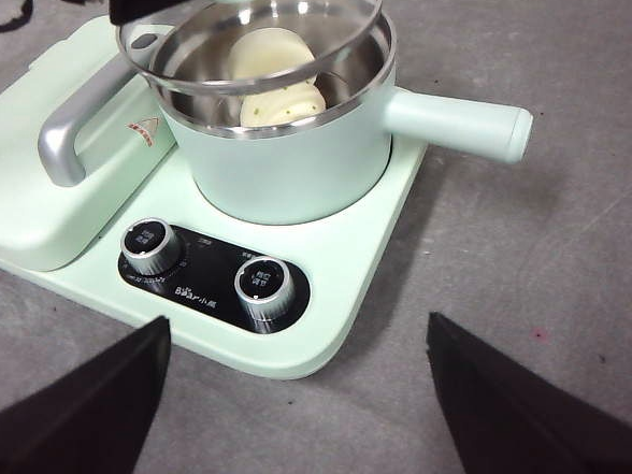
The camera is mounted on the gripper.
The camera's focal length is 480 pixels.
Along the hand's own axes, what displacement gets it to the shiny handle at pixel 489,130, in meters? Digits only. Use signs: + is right and up and forward.

0.106, 0.018, 0.163

